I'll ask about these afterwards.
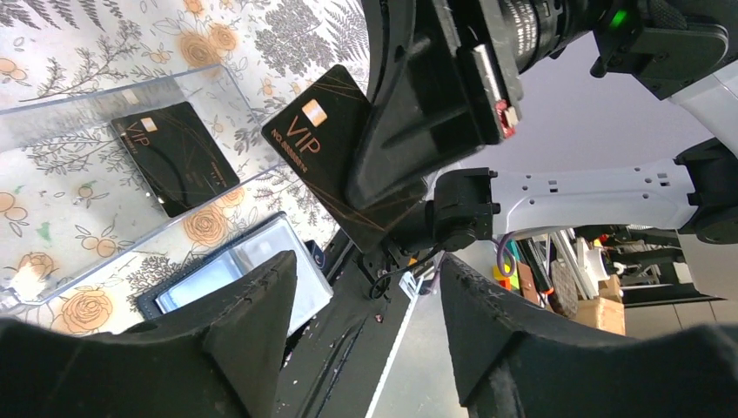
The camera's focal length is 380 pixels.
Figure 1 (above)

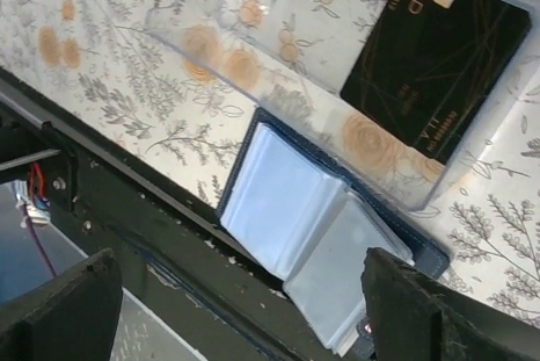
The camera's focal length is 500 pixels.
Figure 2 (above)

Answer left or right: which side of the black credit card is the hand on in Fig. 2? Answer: left
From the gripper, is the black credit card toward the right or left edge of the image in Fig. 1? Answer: left
